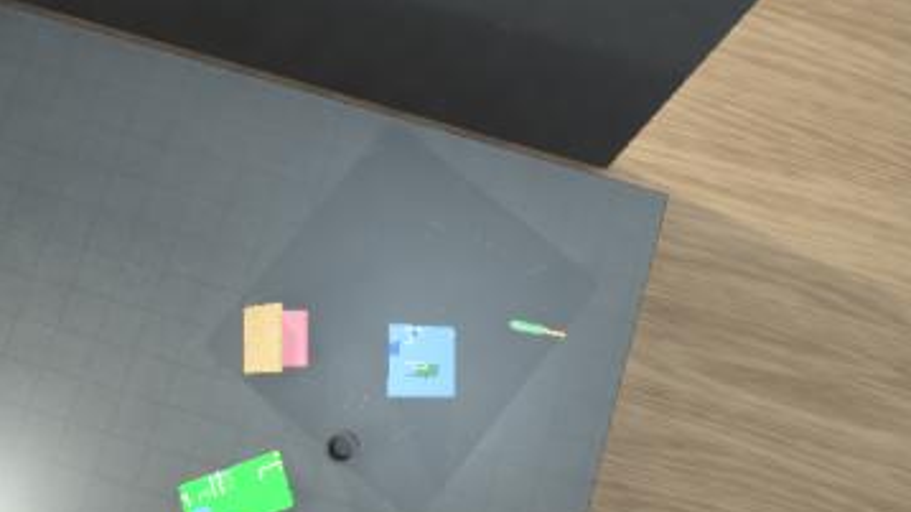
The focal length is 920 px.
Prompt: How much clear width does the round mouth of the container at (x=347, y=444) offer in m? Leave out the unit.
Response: 0.030

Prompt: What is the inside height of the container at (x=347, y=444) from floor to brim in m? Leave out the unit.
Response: 0.061

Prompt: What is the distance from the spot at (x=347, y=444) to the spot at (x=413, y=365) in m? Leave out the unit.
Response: 0.134

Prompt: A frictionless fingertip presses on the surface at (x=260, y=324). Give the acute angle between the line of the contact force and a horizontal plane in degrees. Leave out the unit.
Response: 41

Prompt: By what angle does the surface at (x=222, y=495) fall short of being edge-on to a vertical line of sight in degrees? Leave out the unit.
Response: 76

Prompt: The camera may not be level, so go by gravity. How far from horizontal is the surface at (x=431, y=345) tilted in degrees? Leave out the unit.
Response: 41

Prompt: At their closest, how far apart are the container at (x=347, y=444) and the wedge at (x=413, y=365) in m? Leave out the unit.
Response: 0.064

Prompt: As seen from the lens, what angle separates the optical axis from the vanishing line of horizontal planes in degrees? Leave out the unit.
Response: 82

